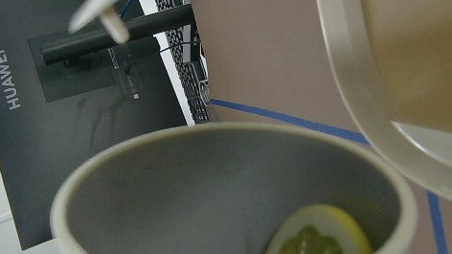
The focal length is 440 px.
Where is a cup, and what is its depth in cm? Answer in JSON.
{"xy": [166, 220], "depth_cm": 15.1}
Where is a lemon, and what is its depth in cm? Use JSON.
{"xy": [319, 242], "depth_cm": 12.5}
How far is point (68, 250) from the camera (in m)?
0.10
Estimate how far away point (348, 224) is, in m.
0.12
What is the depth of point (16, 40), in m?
0.77
